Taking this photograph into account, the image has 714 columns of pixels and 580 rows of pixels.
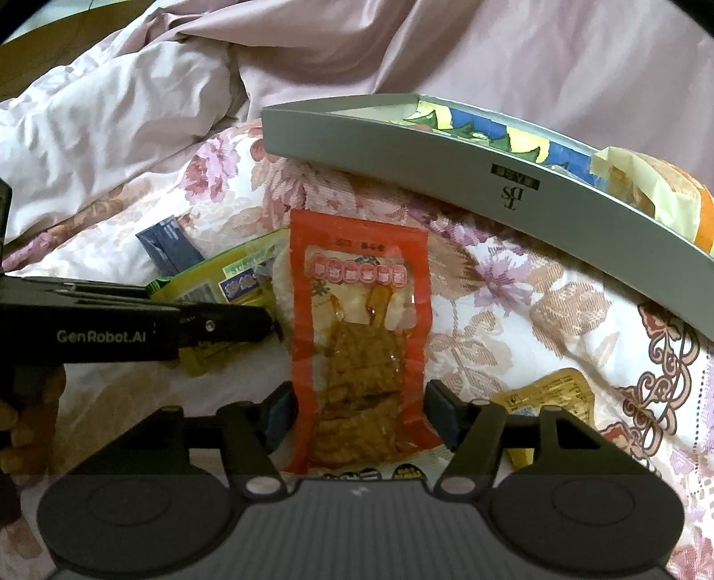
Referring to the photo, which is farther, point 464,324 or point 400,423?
point 464,324

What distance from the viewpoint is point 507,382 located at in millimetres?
162

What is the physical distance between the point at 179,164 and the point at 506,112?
459 millimetres

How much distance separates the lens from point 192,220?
27.8cm

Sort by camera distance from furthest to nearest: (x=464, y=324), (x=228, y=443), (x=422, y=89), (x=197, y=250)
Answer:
(x=422, y=89), (x=197, y=250), (x=464, y=324), (x=228, y=443)

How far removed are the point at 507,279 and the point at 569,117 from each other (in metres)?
0.348

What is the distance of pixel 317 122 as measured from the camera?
179 millimetres

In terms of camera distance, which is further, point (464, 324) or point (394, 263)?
point (464, 324)

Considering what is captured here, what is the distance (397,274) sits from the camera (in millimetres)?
152

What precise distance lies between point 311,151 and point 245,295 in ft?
0.337

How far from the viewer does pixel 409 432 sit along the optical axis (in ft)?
0.413

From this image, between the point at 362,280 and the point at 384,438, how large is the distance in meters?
0.069

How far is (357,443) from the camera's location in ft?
0.400

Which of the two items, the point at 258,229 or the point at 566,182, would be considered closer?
the point at 566,182

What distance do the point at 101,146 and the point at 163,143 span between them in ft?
0.288

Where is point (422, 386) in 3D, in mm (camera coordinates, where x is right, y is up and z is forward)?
(26, -32, 135)

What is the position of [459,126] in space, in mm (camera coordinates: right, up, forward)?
(116, 216, 335)

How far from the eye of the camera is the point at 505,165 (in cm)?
12.9

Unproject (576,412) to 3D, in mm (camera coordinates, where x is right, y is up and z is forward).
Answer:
(110, -52, 137)

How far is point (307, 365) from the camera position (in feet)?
0.437

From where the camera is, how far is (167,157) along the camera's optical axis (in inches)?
13.45

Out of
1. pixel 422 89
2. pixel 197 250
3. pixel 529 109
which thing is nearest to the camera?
pixel 197 250

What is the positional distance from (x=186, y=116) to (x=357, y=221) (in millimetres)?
354
